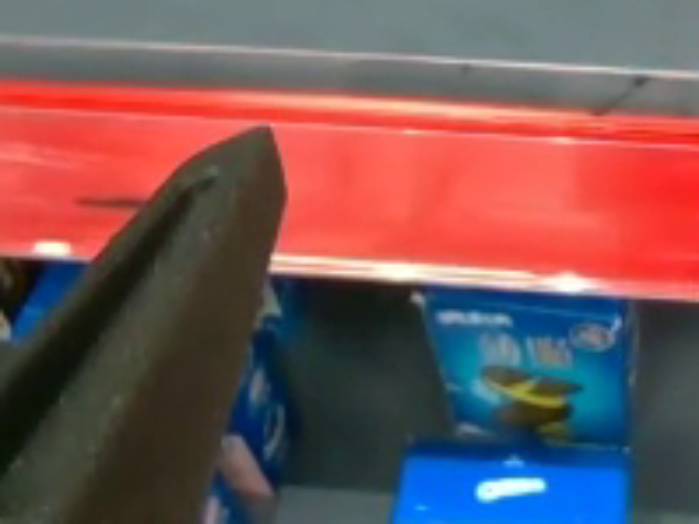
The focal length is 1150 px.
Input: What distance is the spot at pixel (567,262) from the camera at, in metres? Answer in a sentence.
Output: The depth is 0.245 metres.
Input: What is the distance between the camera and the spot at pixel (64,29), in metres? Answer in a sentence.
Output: Its depth is about 0.268 metres.
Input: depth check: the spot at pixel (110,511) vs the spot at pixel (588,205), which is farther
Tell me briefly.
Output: the spot at pixel (588,205)
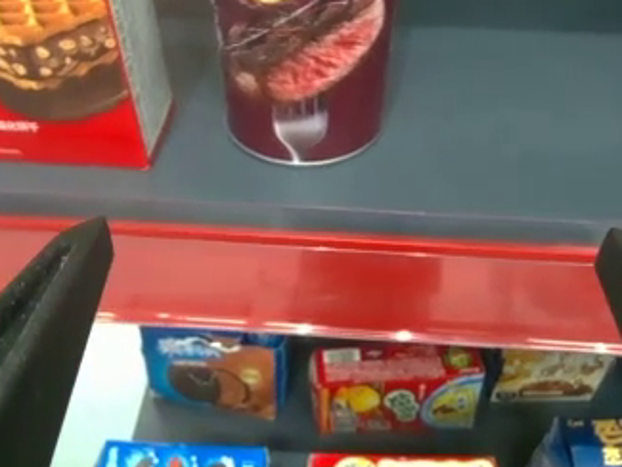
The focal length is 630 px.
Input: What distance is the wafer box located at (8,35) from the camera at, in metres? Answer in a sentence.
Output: The depth is 0.209 metres.
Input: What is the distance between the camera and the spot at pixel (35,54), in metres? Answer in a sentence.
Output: Its depth is about 0.214 metres.
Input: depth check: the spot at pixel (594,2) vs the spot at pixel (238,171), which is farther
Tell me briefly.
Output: the spot at pixel (594,2)
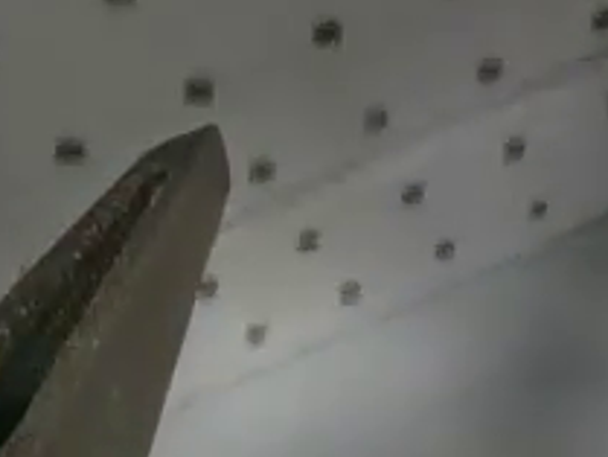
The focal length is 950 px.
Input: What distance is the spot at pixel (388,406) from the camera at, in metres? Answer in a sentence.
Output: The depth is 0.221 metres.
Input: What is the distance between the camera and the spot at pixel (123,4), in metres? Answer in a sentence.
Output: Its depth is about 0.162 metres.
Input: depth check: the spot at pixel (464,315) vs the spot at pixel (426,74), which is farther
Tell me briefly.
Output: the spot at pixel (464,315)
